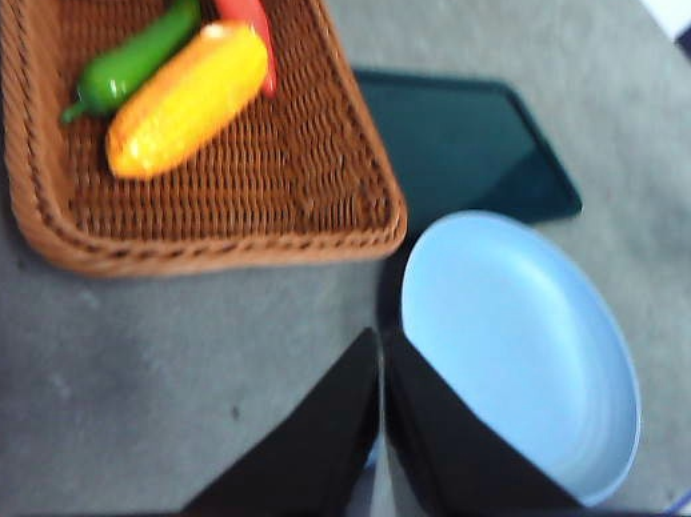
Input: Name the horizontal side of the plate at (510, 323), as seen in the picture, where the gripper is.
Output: left
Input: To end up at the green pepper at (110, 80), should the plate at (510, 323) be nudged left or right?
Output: left
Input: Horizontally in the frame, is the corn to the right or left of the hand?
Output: left
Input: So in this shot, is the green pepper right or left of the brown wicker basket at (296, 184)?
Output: left
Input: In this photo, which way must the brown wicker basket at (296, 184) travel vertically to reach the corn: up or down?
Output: up
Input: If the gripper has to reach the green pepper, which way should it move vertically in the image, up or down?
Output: up
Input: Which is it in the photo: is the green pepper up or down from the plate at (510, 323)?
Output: up
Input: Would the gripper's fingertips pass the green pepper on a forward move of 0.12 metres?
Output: no
